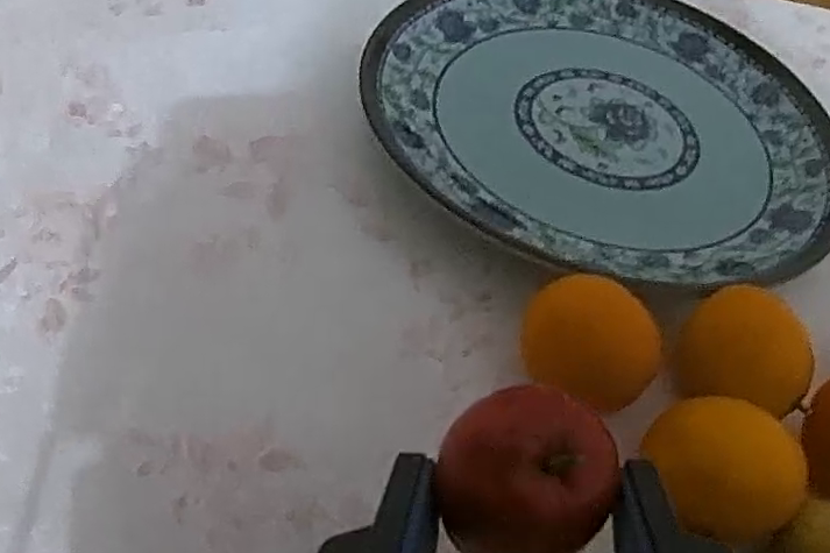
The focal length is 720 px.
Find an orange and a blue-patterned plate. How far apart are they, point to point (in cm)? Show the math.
Orange: at (590, 335), depth ≈ 15.9 cm
Blue-patterned plate: at (590, 120), depth ≈ 24.5 cm
Gap in the image plane ≈ 7.1 cm
Depth gap = 24.5 - 15.9 = 8.6 cm
Straight-line distance = √(gap in the image plane² + depth gap²) = √(7.1² + 8.6²) = 11.2 cm
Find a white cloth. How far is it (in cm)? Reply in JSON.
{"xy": [118, 320], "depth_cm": 16.5}
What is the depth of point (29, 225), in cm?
17.8
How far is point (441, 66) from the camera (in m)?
0.247
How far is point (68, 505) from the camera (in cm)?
13.3
